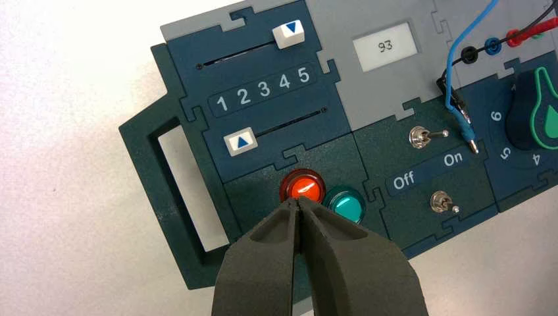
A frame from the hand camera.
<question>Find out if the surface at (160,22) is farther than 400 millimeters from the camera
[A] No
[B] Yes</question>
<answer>A</answer>
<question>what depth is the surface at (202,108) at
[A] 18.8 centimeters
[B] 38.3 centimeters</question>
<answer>A</answer>
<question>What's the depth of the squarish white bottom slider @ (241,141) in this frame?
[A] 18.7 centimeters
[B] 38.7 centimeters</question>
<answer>A</answer>
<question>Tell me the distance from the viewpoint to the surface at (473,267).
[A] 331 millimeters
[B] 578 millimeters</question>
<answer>A</answer>
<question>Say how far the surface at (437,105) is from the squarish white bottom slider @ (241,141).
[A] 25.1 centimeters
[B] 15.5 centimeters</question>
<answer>B</answer>
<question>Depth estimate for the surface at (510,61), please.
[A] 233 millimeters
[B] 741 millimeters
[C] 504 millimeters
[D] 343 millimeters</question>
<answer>A</answer>
